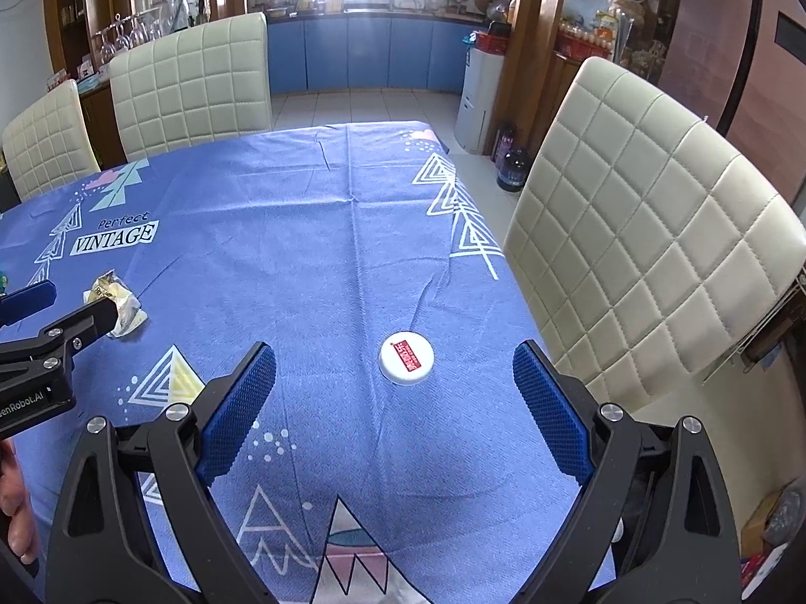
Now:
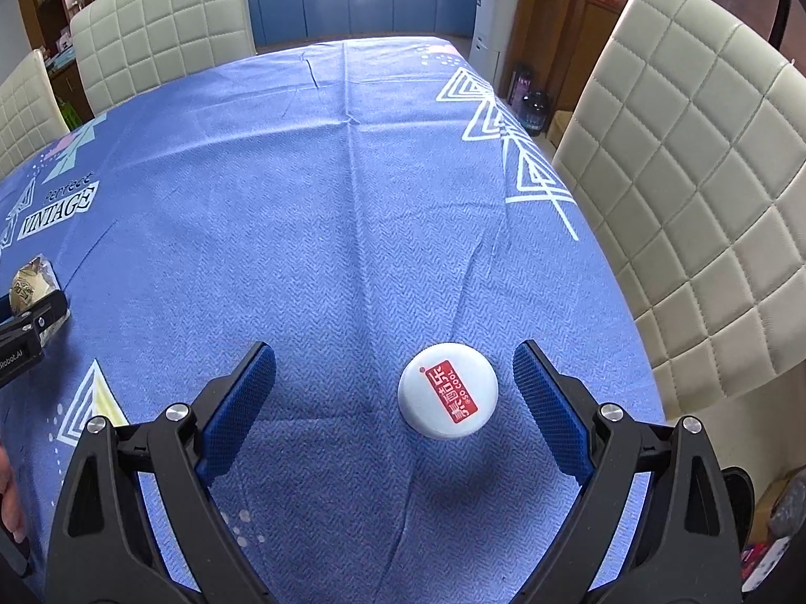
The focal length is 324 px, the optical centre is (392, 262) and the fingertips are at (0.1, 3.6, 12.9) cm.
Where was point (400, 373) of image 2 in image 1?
[379, 348]
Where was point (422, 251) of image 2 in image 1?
[395, 285]
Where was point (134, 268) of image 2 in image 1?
[205, 287]
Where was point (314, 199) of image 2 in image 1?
[330, 252]
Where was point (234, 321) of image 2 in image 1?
[283, 320]
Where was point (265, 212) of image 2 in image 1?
[299, 259]
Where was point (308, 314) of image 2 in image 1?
[328, 317]
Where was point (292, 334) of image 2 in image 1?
[319, 328]
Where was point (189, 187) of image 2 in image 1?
[242, 237]
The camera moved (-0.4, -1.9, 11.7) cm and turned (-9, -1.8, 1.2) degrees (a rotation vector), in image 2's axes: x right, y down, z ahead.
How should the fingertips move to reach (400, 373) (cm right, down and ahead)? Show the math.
Same point in image 1: (379, 348)
Lens distortion: small
With the camera's turn undone = (379, 348) rotated by (9, 1.8, -1.2) degrees = (391, 295)
Shift in y = 295 - 373 = -78 px
Pixels from centre = 295 - 262 = 33 px
Depth = (focal length * move down - pixels from centre * move ahead) / shift = (324 * (-1.9) - 33 * 11.7) / (-78) = (-615.6 - 386.1) / (-78) = -1001.7 / (-78) = 12.8 cm
Right of the camera ~ 0.3 cm
Down from the camera ~ 4.6 cm
Offset = (right, down, depth) - fingertips = (0.3, 4.6, 12.8) - (0.1, 3.6, 12.9) = (0.2, 1.0, -0.1) cm
Between the fingers? yes
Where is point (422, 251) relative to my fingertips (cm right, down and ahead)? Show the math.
Same point in image 1: (395, 285)
Lens distortion: small
With the camera's turn undone = (395, 285) rotated by (9, 1.8, -1.2) degrees = (405, 234)
Shift in x = 405 - 422 = -17 px
Pixels from centre = 405 - 392 = 13 px
Depth = (focal length * move right - pixels from centre * move ahead) / shift = (324 * (-0.4) - 13 * 11.7) / (-17) = (-129.6 - 152.1) / (-17) = -281.7 / (-17) = 16.6 cm
Right of the camera = (x - centre x) * depth / focal length = (422 - 392) * 16.6 / 324 = 1.5 cm
Down from the camera = (y - centre y) * depth / focal length = (251 - 262) * 16.6 / 324 = -0.6 cm
Offset = (right, down, depth) - fingertips = (1.5, -0.6, 16.6) - (0.1, 3.6, 12.9) = (1.4, -4.2, 3.7) cm
Between the fingers? no
